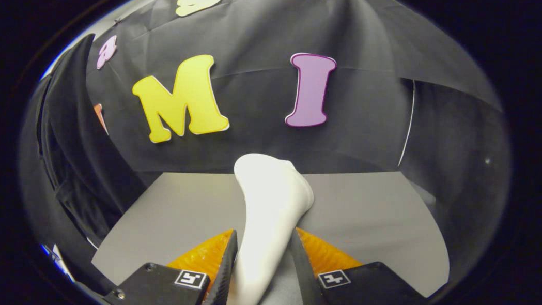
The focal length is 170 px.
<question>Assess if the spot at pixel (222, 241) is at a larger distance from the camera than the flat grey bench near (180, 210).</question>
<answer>No.</answer>
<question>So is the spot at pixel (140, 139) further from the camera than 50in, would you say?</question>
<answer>No.</answer>
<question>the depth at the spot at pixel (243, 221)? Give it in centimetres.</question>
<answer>The camera is 21.1cm from the spot at pixel (243, 221).</answer>
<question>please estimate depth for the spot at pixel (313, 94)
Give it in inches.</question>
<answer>The depth is 20.3in.</answer>
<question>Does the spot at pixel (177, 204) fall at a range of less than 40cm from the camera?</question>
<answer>Yes.</answer>
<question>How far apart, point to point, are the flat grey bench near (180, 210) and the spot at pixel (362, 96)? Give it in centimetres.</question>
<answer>That's roughly 62.2cm.</answer>
